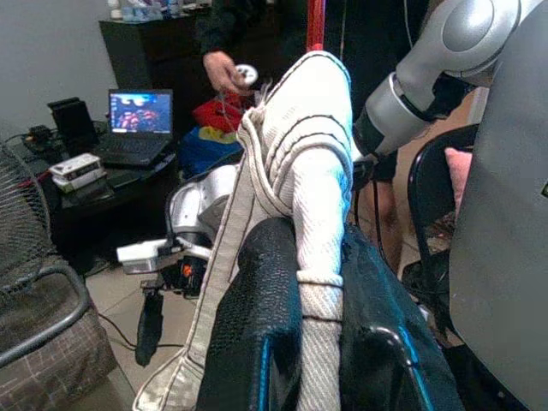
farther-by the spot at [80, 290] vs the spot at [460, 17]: 53.8 cm
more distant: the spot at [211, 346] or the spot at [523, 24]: the spot at [523, 24]
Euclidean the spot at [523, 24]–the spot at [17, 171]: 80.4 cm
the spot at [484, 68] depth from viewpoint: 29.4 cm
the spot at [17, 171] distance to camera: 66.7 cm
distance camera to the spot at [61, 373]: 72.2 cm
